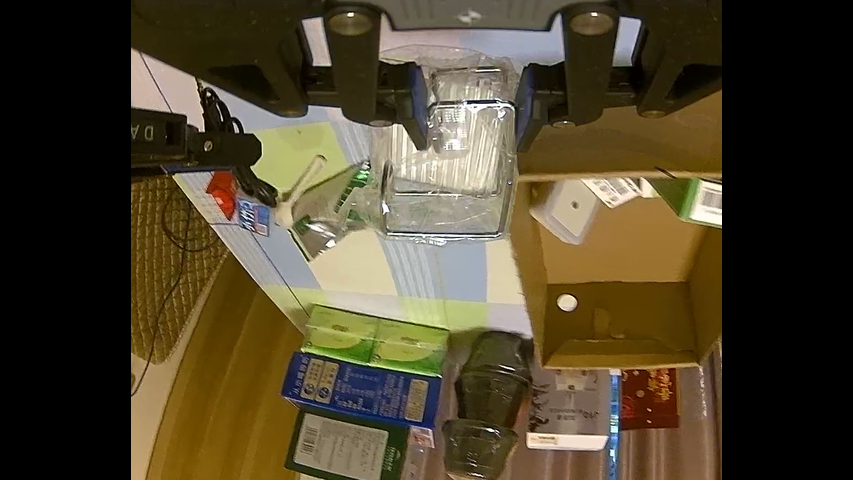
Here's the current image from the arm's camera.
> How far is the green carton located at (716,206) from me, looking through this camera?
212 millimeters, roughly.
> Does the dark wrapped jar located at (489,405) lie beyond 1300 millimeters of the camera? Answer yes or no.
no
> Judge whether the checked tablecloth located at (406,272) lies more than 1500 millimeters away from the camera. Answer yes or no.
no
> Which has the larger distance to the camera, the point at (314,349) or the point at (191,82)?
The point at (314,349), it's more distant.
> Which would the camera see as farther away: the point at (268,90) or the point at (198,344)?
The more distant is the point at (198,344).
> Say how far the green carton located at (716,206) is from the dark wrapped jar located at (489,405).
524 millimeters or so.
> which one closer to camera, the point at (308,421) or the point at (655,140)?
The point at (655,140).
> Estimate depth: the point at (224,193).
I'd estimate 496 millimeters.
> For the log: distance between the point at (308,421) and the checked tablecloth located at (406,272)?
Best guess: 327 millimeters.
